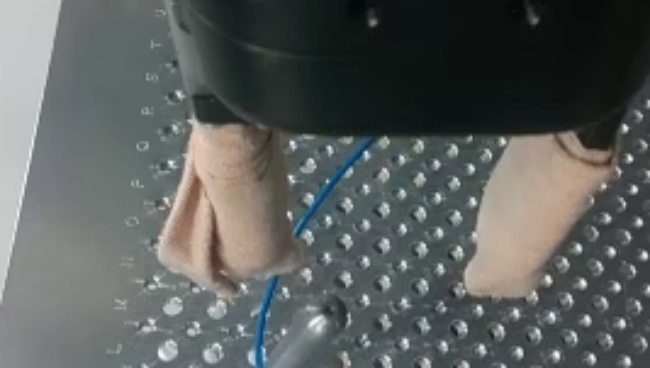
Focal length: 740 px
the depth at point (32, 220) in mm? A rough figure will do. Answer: roughly 343 millimeters
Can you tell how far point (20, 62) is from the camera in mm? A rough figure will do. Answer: roughly 380 millimeters
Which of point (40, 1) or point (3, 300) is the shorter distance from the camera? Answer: point (3, 300)
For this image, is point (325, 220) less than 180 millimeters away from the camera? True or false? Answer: false
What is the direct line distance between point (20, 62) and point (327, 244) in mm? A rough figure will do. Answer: roughly 180 millimeters
